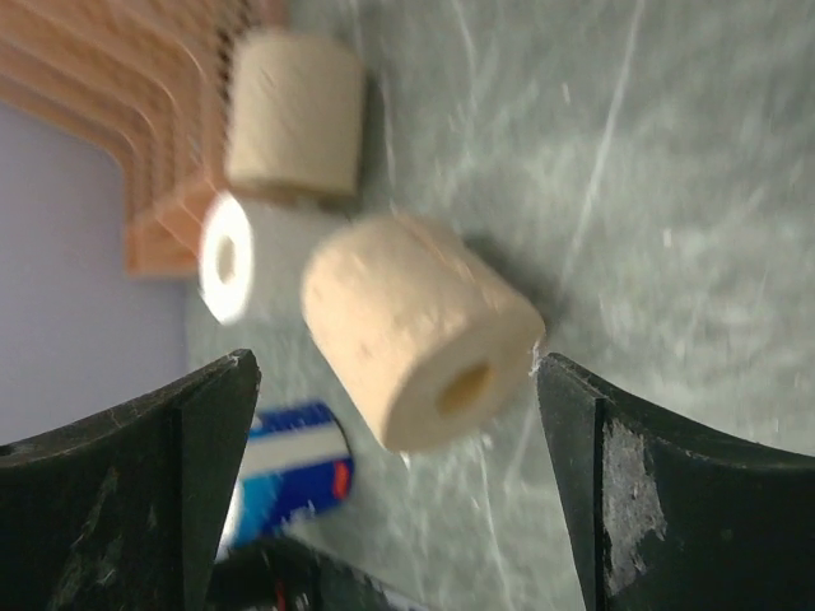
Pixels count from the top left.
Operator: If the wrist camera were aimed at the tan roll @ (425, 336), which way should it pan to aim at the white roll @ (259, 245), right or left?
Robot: left
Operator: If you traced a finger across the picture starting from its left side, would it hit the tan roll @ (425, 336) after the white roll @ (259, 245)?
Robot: yes
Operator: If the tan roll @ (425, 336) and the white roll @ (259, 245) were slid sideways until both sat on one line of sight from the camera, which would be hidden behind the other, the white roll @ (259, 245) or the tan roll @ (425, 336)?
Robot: the white roll
